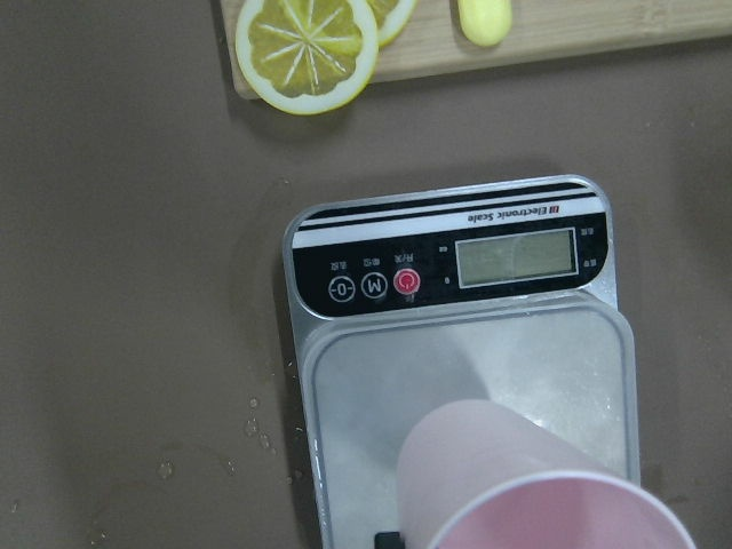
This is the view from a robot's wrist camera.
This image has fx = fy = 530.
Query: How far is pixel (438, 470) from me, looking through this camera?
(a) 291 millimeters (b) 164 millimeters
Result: (b)
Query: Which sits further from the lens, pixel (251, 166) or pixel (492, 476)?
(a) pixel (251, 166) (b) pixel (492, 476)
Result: (a)
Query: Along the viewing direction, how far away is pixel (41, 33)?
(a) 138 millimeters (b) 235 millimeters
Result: (b)
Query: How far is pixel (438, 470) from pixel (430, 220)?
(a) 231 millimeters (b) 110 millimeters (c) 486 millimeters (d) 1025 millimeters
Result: (b)
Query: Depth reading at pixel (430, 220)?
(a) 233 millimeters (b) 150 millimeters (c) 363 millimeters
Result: (a)
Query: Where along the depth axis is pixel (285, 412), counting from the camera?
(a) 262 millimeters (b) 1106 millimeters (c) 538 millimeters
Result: (a)
